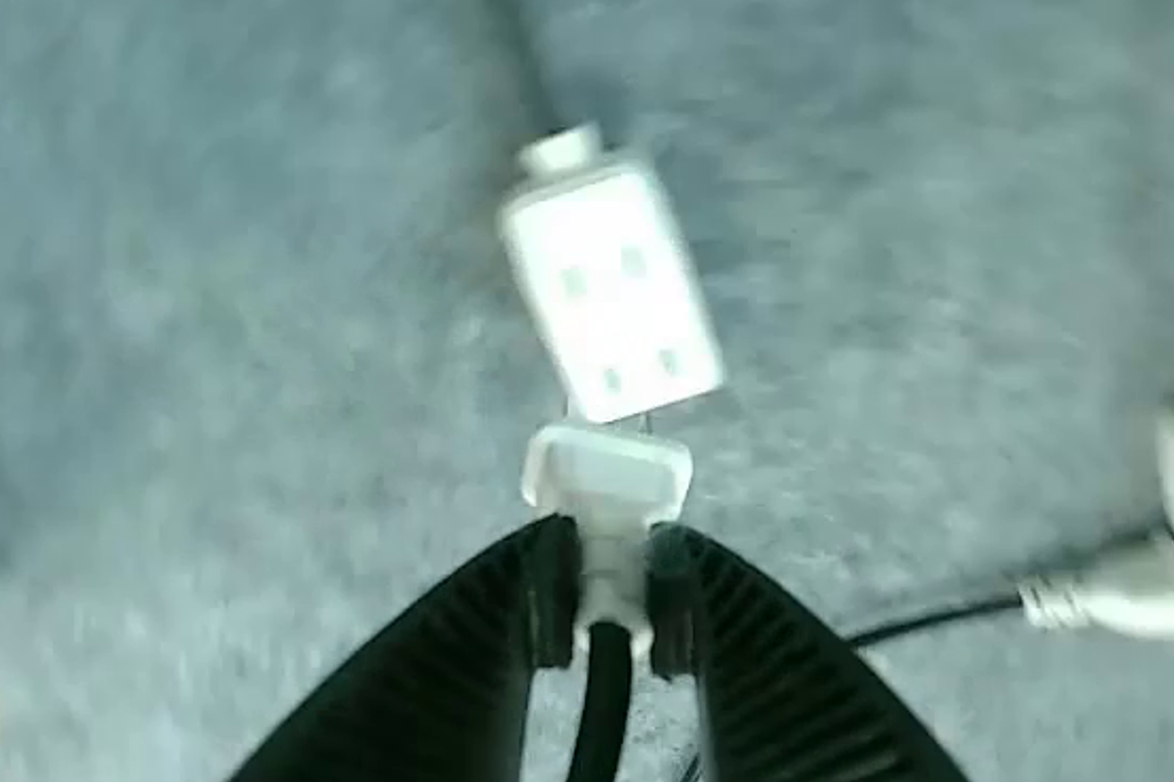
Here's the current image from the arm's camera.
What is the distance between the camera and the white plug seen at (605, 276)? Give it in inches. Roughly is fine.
It's 7 in away.
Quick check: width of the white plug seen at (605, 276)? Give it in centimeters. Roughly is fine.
Roughly 3 cm.
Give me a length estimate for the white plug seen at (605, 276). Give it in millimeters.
56 mm end to end.
